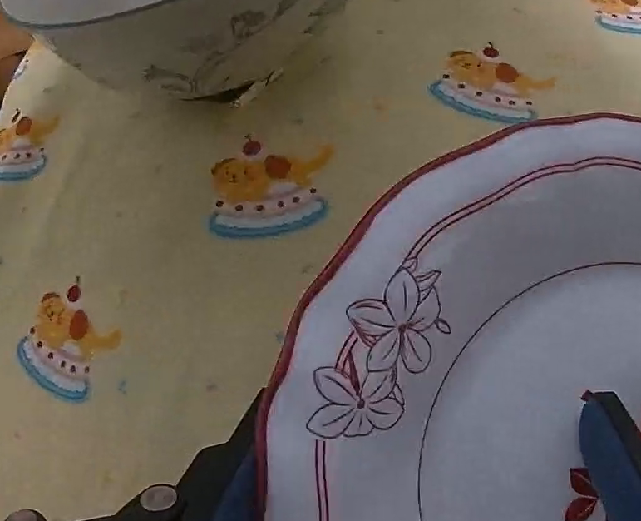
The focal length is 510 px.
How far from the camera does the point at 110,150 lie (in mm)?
173

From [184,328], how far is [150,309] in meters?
0.01

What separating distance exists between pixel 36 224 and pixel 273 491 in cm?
13.4

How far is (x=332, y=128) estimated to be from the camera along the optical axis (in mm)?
162

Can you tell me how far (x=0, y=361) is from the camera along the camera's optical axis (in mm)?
149

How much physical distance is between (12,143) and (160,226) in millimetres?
91

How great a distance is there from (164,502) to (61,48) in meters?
0.11

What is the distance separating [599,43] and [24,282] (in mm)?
228

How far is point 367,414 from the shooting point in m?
0.10

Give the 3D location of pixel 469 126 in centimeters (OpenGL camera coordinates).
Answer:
(4.6, 4.3, -15.5)

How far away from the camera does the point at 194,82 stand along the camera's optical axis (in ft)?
0.43

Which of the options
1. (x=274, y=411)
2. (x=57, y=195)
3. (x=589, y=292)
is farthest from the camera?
(x=57, y=195)

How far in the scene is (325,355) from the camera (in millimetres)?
101

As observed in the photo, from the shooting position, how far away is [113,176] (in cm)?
16.8

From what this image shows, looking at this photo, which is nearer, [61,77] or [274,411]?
[274,411]

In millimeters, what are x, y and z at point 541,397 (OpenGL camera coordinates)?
(52, -33, -112)

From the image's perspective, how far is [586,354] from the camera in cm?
11.3

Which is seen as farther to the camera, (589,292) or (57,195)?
(57,195)

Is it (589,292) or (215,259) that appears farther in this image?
(215,259)

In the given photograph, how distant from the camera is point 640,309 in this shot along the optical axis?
114mm

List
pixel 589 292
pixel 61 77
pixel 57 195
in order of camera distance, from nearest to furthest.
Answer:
pixel 589 292
pixel 57 195
pixel 61 77

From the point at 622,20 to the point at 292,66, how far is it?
0.443 feet

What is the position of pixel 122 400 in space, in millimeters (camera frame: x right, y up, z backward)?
(-59, -39, -137)
